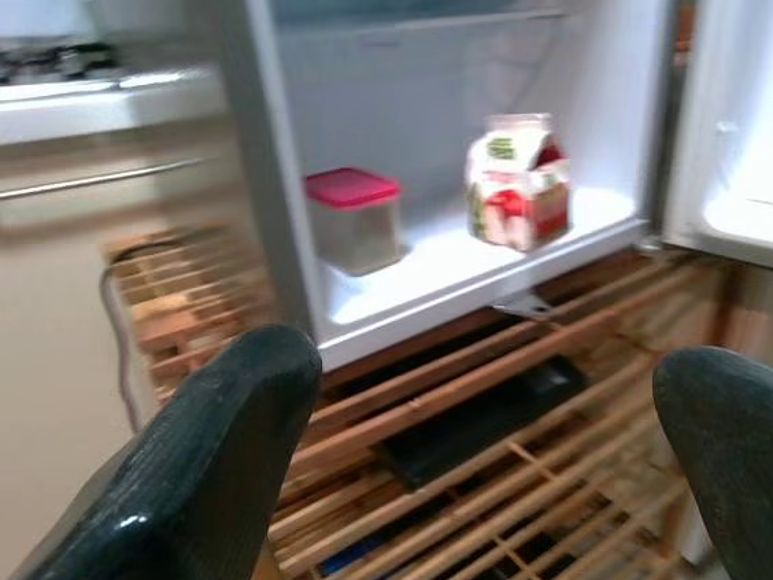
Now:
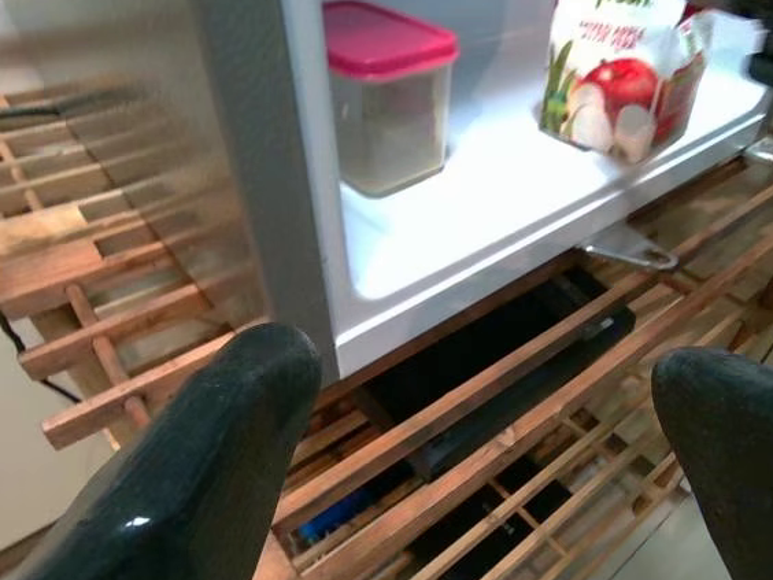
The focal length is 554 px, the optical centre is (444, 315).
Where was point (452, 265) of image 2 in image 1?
[393, 309]
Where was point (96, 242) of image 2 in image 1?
[194, 311]
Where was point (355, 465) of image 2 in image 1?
[326, 416]
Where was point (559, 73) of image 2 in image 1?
[472, 201]
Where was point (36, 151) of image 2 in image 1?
[162, 265]
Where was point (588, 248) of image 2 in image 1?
[498, 306]
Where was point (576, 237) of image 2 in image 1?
[489, 298]
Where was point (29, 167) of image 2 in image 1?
[157, 274]
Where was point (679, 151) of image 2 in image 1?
[564, 244]
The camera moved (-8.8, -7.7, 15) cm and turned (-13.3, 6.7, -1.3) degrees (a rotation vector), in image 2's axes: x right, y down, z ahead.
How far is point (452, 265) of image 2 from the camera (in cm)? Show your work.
In image 1: (393, 309)
Lens distortion: small
With the camera's turn undone = (393, 309) rotated by (13.3, -6.7, 1.3) degrees = (325, 174)
Parallax in x = 325 - 452 = -127 px
Pixels from centre = 325 - 444 = -119 px
Depth = (focal length × move right - pixels from centre × move ahead) / parallax = (554 × (-8.8) - (-119) × 15) / (-127) = (-4875.2 - (-1785)) / (-127) = -3090.2 / (-127) = 24.3 cm
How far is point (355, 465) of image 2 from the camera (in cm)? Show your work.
In image 1: (326, 416)
Lens distortion: small
With the camera's turn undone = (326, 416) rotated by (13.3, -6.7, 1.3) degrees = (257, 284)
Parallax in y = 284 - 465 = -181 px
Pixels from centre = 284 - 315 = -31 px
Depth = (focal length × move down - pixels from centre × move ahead) / parallax = (554 × (-7.7) - (-31) × 15) / (-181) = (-4265.8 - (-465)) / (-181) = -3800.8 / (-181) = 21.0 cm
